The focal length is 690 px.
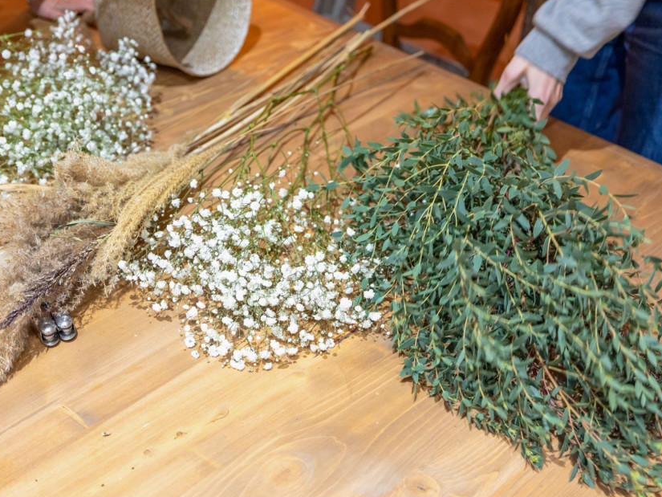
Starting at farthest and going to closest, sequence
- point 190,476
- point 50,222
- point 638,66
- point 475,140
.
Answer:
1. point 638,66
2. point 475,140
3. point 50,222
4. point 190,476

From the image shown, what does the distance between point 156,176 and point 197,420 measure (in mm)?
401

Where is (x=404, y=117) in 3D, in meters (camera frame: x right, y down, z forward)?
(0.12, -0.22, 1.18)

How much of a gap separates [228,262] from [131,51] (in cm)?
60

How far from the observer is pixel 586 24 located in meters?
1.10

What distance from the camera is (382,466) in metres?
0.83

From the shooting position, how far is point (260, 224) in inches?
40.3

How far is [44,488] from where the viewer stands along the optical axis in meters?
0.77

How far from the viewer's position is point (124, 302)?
99cm

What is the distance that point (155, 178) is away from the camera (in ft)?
3.46

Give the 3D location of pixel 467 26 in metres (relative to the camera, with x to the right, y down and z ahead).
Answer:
(0.51, -0.83, 2.58)

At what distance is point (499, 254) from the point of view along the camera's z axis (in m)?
0.88

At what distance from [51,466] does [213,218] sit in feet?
1.30

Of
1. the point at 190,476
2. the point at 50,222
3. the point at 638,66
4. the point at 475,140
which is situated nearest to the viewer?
the point at 190,476

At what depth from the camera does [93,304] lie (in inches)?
38.7

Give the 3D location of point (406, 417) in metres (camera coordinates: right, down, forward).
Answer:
(0.09, 0.21, 0.89)

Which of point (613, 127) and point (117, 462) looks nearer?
point (117, 462)

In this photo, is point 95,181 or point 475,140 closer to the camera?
point 95,181

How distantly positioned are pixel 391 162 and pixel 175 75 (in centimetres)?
63

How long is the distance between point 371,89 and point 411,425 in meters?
0.83

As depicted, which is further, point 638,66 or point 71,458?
point 638,66

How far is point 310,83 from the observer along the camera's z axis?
145 cm

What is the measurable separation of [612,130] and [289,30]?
0.79 m
